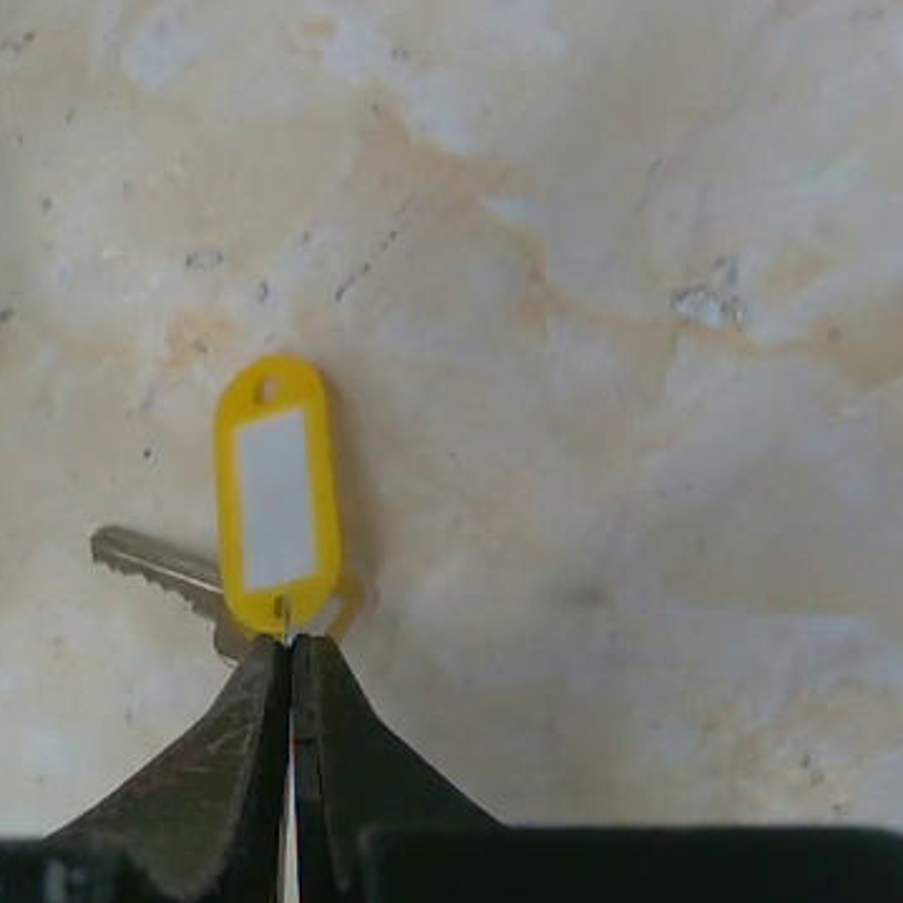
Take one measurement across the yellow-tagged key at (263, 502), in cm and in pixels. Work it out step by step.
Physical size ≈ 2.1 cm
Edge pixels: (219, 511), (335, 490)
Size in the image = sqrt((335 - 219)^2 + (511 - 490)^2) = 118 px
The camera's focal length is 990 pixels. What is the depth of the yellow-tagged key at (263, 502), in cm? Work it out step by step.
Depth = focal length * physical size / size in the image = 990 * 2.1 / 118 = 17.6 cm
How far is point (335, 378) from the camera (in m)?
0.17
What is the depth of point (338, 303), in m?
0.17
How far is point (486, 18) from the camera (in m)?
0.17
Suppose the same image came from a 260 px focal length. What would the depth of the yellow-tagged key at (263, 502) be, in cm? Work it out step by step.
Depth = focal length * physical size / size in the image = 260 * 2.1 / 118 = 4.6 cm
